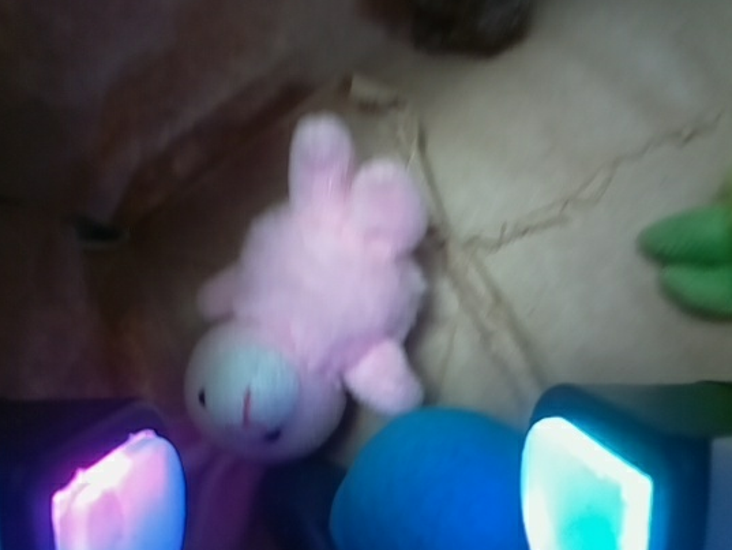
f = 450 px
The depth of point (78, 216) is 116 mm.
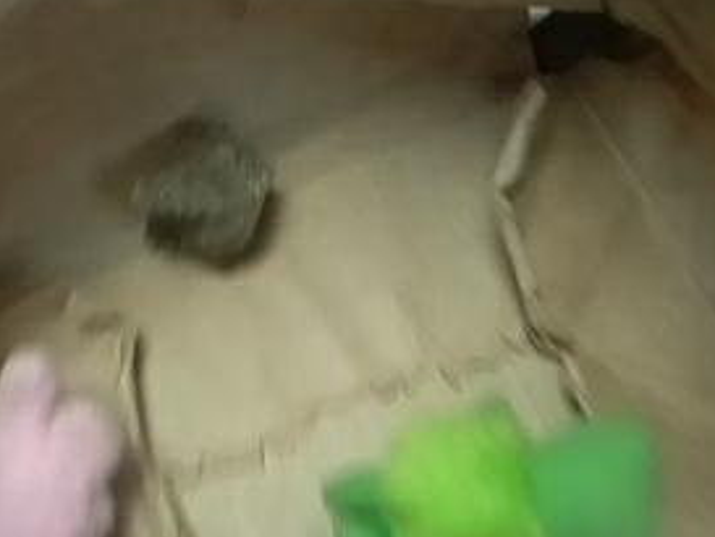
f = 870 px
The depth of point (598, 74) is 251 mm.
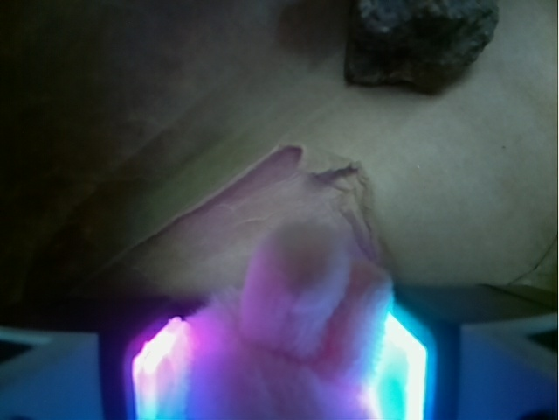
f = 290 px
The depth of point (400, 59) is 60 mm.
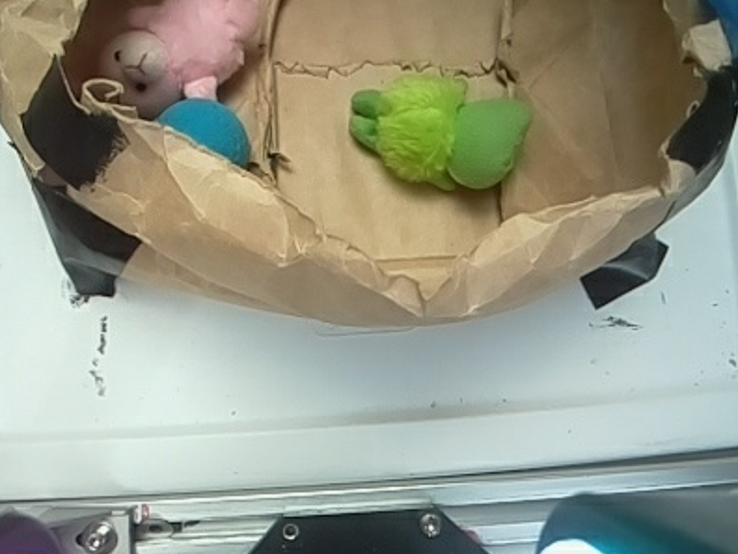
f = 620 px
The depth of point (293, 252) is 161 mm.
